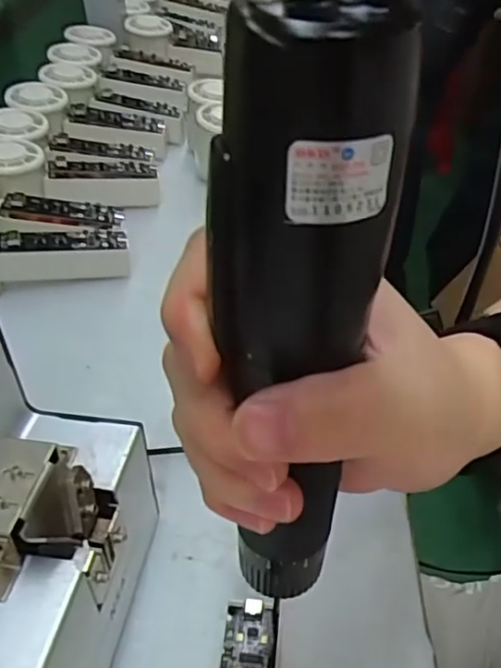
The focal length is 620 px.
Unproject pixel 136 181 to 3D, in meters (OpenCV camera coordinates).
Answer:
(-0.099, -0.132, 0.560)

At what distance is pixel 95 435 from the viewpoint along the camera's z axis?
0.931 feet

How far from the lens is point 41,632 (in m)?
0.211

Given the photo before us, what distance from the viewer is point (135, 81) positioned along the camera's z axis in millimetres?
724

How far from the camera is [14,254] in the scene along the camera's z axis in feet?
1.524

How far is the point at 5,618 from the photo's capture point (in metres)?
0.216

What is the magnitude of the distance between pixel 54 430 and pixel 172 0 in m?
0.844

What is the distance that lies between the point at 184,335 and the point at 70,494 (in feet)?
0.406

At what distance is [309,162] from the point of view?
116 mm

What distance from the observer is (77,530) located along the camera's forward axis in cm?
24.4

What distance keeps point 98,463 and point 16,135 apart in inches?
15.56

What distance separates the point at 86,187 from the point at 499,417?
0.435m

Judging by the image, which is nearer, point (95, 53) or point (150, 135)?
point (150, 135)

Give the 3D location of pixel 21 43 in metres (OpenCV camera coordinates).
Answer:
(-0.591, -0.748, 1.699)

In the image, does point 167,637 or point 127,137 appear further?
point 127,137

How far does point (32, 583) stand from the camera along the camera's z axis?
0.226 meters

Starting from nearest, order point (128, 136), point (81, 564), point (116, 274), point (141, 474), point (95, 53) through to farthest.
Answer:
point (81, 564)
point (141, 474)
point (116, 274)
point (128, 136)
point (95, 53)

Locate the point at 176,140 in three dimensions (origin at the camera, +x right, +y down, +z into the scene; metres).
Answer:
(-0.078, -0.202, 0.674)

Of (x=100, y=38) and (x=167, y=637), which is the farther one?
(x=100, y=38)

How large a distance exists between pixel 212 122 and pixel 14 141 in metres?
0.171

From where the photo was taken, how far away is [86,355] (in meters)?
0.434

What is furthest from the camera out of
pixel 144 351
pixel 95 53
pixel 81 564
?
pixel 95 53

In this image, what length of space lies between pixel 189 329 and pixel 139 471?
17.3cm
